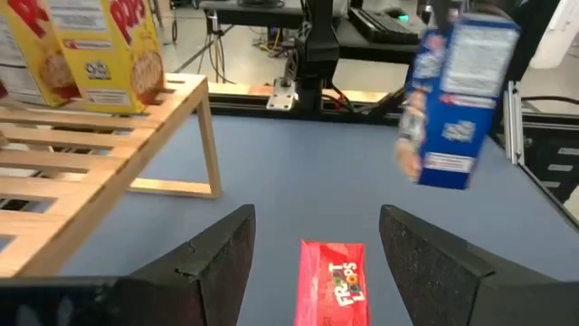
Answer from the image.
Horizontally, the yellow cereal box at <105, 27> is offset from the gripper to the left.
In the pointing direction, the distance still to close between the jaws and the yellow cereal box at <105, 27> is 12.5 centimetres.
